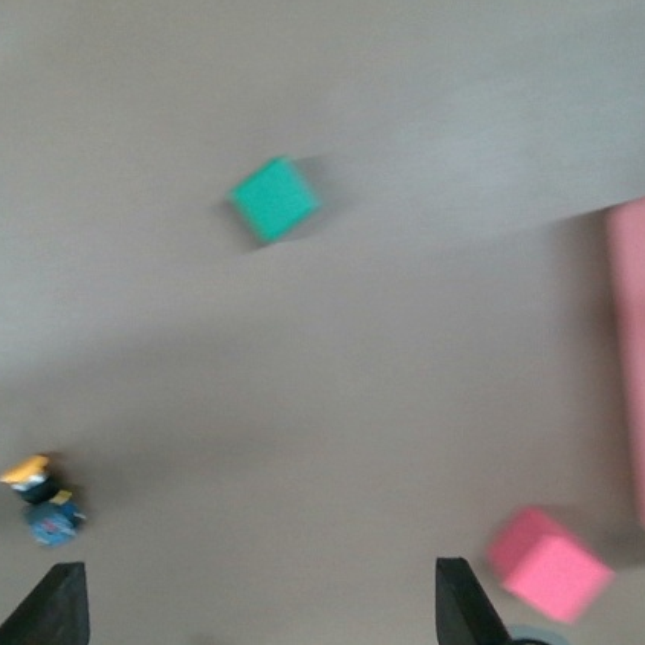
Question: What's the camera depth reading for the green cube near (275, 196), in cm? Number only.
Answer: 44.8

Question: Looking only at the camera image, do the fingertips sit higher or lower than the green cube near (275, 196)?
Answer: lower

